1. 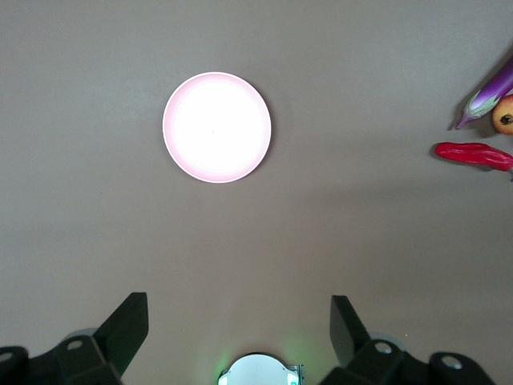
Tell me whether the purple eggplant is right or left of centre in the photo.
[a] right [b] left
[a] right
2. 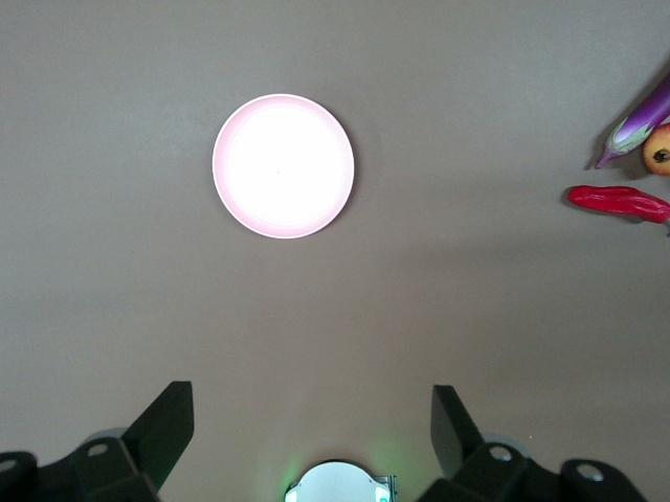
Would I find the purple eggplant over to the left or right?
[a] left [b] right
[b] right
